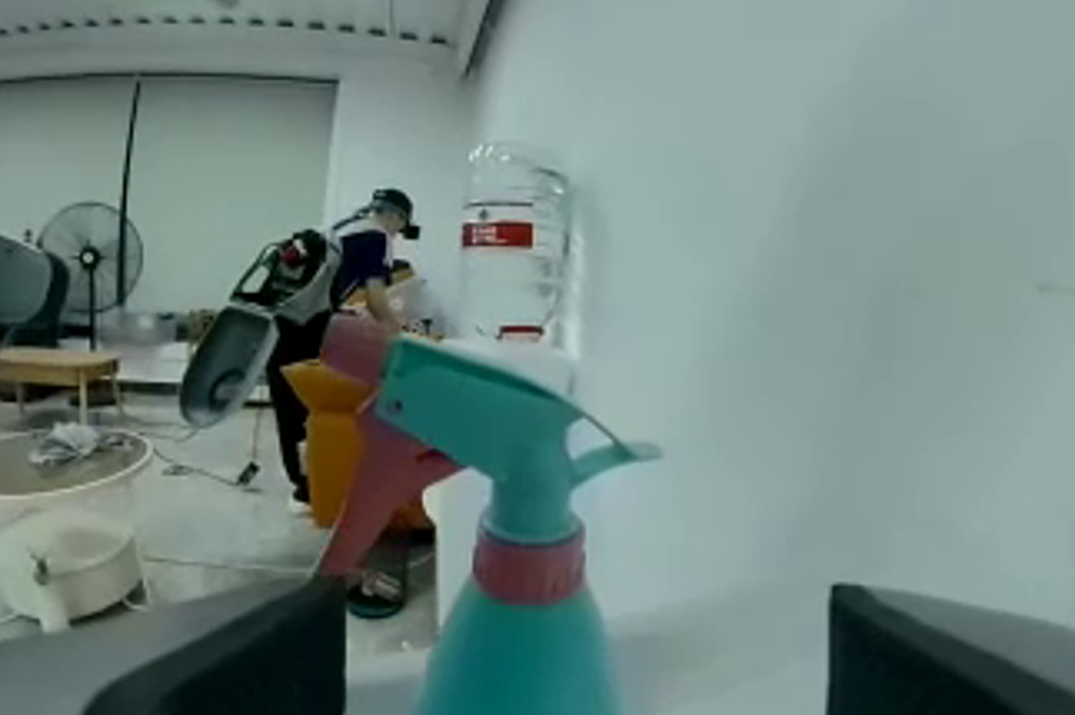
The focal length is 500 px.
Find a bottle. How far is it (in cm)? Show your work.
Location: (514, 221)
Opposite edges: (510, 341), (520, 148)
Size in pixels = √((520 − 510)² + (341 − 148)²) = 193 px
Real size ≈ 43.2 cm
Depth = focal length × real size ÷ size in pixels = 500 × 43.2 ÷ 193 = 111.9 cm
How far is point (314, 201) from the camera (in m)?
3.604
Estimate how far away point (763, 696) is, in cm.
46.7
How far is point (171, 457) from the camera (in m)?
2.137
